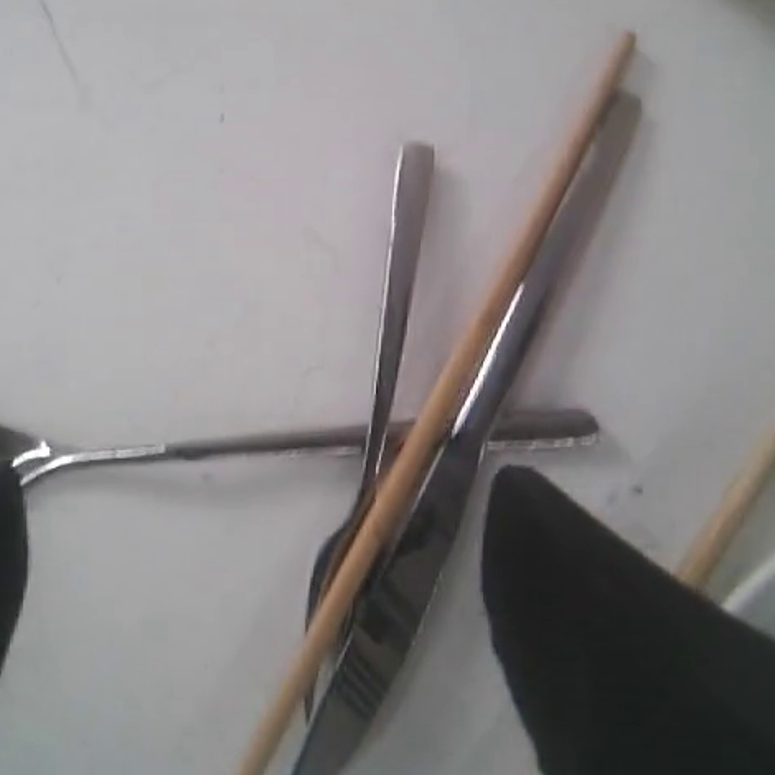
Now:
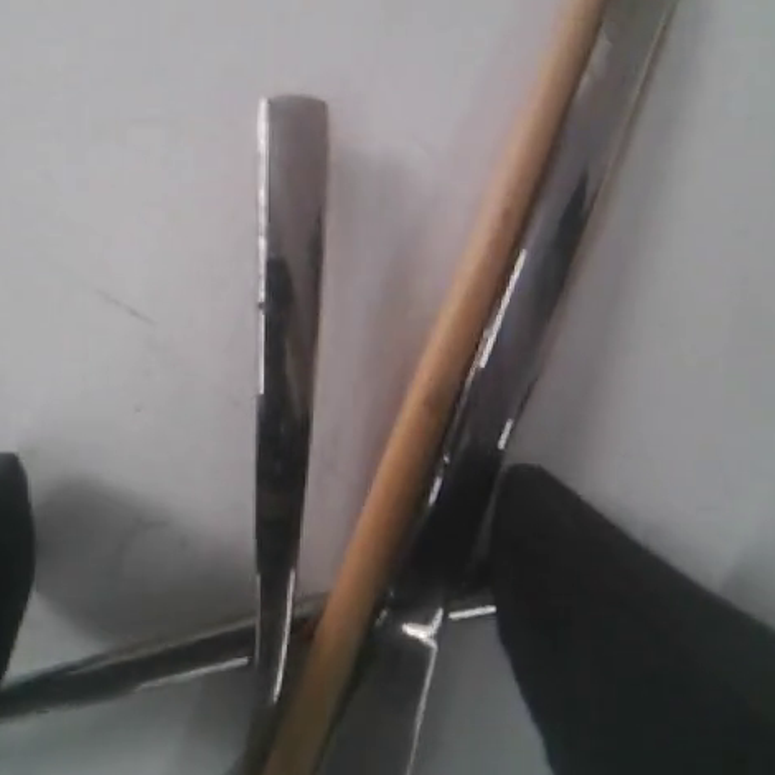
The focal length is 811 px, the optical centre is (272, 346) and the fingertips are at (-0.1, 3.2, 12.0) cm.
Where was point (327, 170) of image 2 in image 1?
[430, 182]
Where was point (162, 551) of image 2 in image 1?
[321, 382]
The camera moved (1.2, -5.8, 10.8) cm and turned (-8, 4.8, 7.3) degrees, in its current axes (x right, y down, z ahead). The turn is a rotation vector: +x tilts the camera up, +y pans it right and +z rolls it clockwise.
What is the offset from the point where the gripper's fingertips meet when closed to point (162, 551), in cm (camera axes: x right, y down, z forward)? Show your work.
In image 1: (321, 382)
Lens distortion: small
With the camera's turn undone = (321, 382) rotated by (8, -4.8, -7.3) degrees = (250, 267)
Disparity in y = 267 - 551 = -284 px
Pixels from centre = 267 - 346 = -79 px
Depth = (focal length * move down - pixels from centre * move ahead) / disparity = (811 * (-5.8) - (-79) * 10.8) / (-284) = (-4703.8 - (-853.2)) / (-284) = -3850.6 / (-284) = 13.6 cm
Right of the camera = (x - centre x) * depth / focal length = (162 - 272) * 13.6 / 811 = -1.8 cm
Down from the camera = (y - centre y) * depth / focal length = (551 - 346) * 13.6 / 811 = 3.4 cm
Offset = (right, down, depth) - fingertips = (-1.8, 3.4, 13.6) - (-0.1, 3.2, 12.0) = (-1.7, 0.2, 1.6) cm
Is that point where the fingertips would close? maybe
